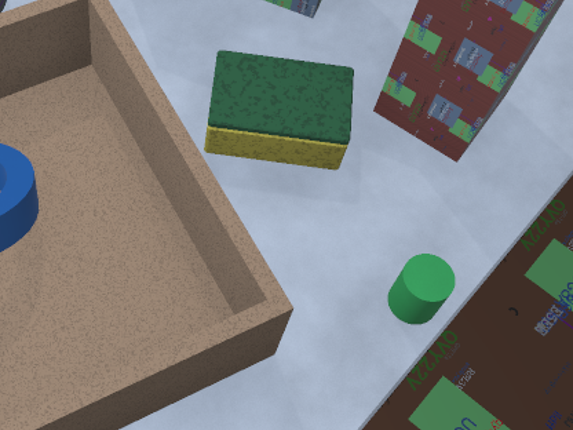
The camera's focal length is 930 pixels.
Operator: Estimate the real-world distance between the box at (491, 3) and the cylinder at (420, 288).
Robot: 6.7 inches
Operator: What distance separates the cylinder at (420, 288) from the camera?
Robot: 22.7 inches
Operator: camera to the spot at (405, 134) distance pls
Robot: 26.6 inches
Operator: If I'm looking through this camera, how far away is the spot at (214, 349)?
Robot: 19.9 inches
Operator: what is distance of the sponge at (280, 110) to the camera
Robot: 24.5 inches
